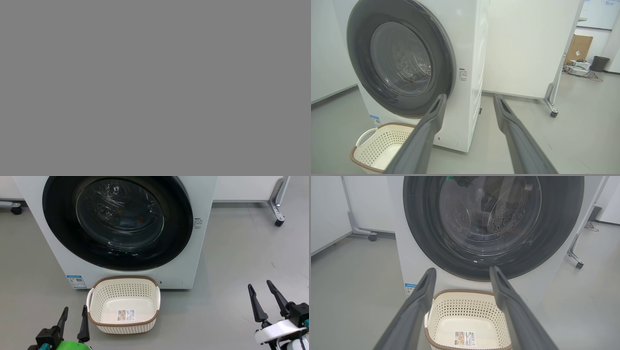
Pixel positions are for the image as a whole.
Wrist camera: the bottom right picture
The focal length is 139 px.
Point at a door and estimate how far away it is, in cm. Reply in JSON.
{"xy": [561, 203], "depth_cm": 35.4}
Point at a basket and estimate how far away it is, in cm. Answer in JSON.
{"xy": [462, 291], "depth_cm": 51.1}
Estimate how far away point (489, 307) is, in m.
0.53
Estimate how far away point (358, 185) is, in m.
0.82
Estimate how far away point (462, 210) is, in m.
0.41
